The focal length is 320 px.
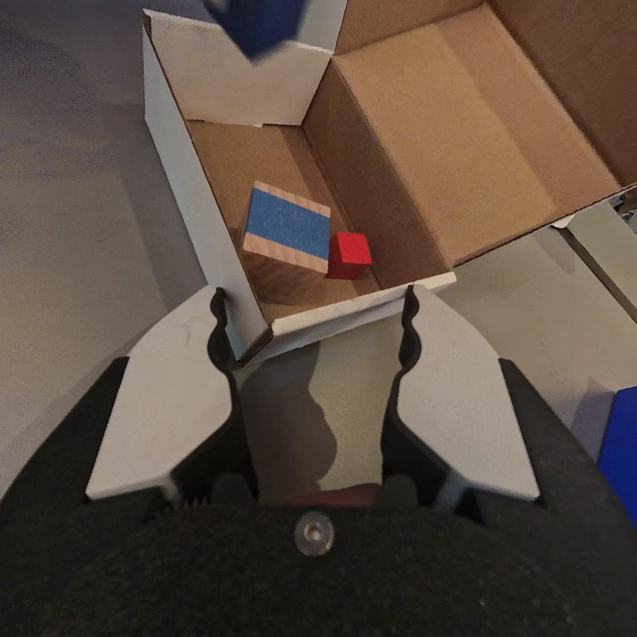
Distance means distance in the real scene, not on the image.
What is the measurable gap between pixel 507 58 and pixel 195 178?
193 mm

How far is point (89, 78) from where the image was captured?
173 mm

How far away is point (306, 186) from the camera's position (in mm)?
210

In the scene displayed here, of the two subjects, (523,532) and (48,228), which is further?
(48,228)

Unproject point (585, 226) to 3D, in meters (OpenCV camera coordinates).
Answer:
(0.316, -0.110, 0.379)

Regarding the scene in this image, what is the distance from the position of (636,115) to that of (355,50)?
5.86 inches

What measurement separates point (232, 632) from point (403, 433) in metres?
0.043

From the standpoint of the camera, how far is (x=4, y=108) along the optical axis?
0.148m

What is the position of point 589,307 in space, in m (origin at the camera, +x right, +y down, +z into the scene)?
(0.264, -0.011, 0.314)

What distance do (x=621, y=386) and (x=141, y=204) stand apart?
1.309 feet

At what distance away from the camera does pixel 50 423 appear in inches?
4.64

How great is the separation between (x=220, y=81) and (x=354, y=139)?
80 millimetres

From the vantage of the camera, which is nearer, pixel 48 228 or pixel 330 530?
pixel 330 530

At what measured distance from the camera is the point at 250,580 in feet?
0.148

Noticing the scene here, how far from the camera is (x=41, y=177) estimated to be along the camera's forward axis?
0.145 metres

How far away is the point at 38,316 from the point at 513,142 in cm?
24.3

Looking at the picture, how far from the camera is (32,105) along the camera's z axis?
15.4 cm

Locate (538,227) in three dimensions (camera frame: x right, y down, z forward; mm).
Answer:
(110, -46, 160)

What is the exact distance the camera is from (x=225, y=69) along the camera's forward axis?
0.552ft

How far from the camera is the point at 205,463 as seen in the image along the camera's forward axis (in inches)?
2.63
